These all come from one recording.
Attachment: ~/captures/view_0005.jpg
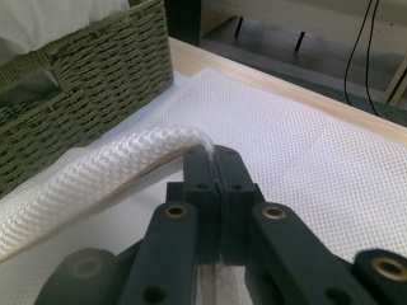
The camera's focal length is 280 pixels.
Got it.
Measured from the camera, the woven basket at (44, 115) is 26.5 cm away.
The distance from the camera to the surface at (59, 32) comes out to 24.8 cm.
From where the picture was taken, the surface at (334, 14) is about 127.6 cm away.
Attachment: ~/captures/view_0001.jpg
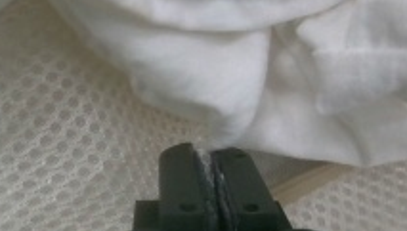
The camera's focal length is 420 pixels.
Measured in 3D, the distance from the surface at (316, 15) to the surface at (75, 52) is 6.0 cm.
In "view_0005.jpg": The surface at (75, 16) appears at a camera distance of 25.2 cm.
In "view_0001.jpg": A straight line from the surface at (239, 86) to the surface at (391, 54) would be 3.3 cm long.
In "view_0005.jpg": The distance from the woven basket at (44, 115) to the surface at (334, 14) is 138.6 cm.
